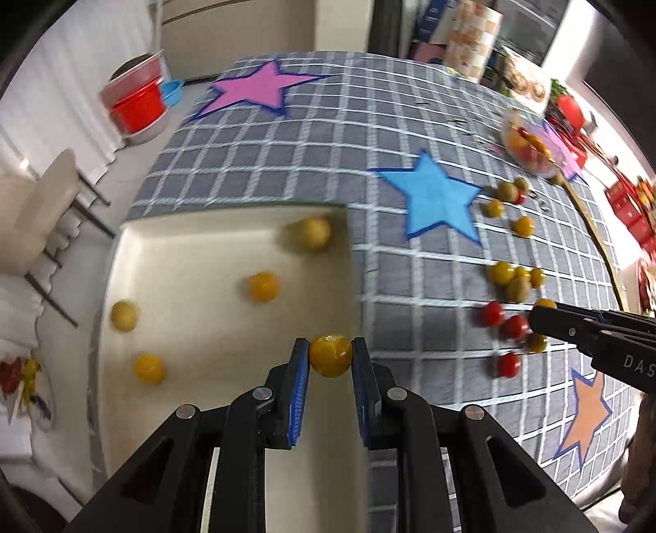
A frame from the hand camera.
Input: Please report the distance between the lens and the cream tray located at [172, 246]. Measure in inches. Leave out the unit.
Output: 7.9
Input: Does the worktop located at [287, 135] or the surface at [208, 203] sit farther from the camera?
Output: worktop located at [287, 135]
Input: Roughly how far is the worktop located at [287, 135] from the cream tray located at [172, 246] in the actual scene (inches)? Leave out the unit.
Output: 7.0
Input: Need the closer of the surface at [174, 99] and the surface at [494, 149] to the camera.
Output: surface at [494, 149]
Input: depth of the surface at [225, 247]
Measure in inches. Leave out the unit.
Output: 7.9
Input: What is the distance between the camera and the surface at [174, 243] (inches)? Leave out the unit.
Output: 7.9
Input: From where the camera sits, does the surface at [185, 285] lie nearer than the surface at [408, 80]? Yes or no?
Output: yes
